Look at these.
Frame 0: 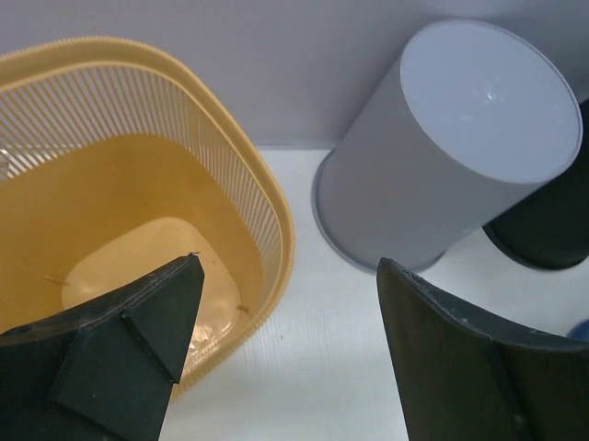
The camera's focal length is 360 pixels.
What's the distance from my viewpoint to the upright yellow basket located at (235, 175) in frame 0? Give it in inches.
11.2 in

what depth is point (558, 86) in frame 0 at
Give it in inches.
14.2 in

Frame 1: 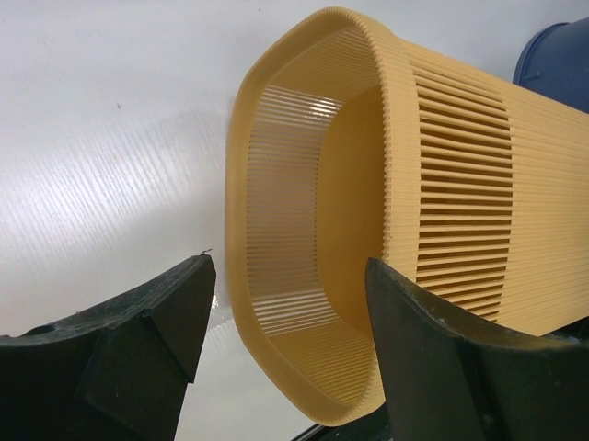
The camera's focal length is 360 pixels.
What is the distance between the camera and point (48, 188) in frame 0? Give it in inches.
13.3 in

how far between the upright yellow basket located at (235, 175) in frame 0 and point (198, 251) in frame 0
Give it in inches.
10.1 in

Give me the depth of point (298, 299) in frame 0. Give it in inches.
20.3 in

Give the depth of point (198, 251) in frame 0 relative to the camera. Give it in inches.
20.1 in

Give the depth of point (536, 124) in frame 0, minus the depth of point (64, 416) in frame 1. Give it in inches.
10.9 in

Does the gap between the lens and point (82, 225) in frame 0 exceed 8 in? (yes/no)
Yes

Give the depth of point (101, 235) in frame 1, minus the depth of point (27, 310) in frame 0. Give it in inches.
-2.0 in

